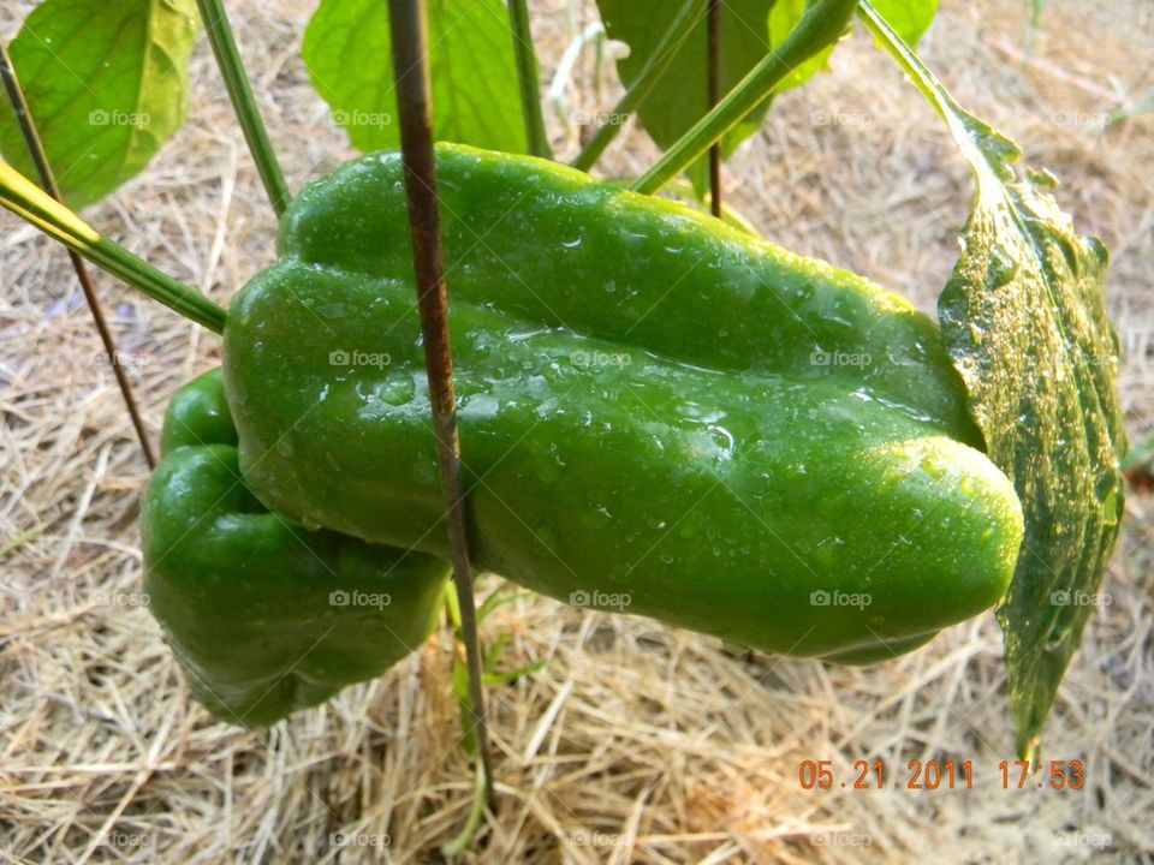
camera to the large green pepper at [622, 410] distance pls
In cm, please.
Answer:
25.9 centimeters.
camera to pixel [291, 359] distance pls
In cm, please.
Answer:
26.9 centimeters.
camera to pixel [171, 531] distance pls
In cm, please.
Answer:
29.3 centimeters.
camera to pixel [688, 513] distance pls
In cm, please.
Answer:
25.3 centimeters.
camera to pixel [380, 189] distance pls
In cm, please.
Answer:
27.4 centimeters.
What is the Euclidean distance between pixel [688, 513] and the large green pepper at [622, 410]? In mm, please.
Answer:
20 millimeters.
